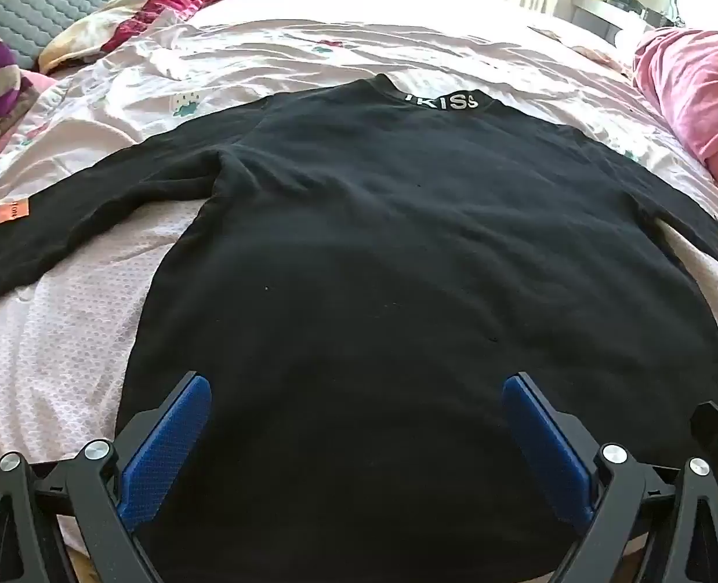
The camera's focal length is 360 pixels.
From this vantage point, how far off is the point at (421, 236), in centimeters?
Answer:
23cm.
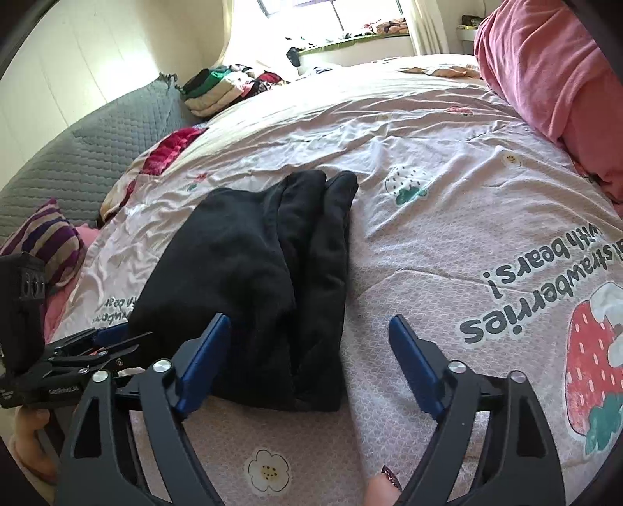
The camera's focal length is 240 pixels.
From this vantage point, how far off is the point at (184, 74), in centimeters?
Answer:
168cm.
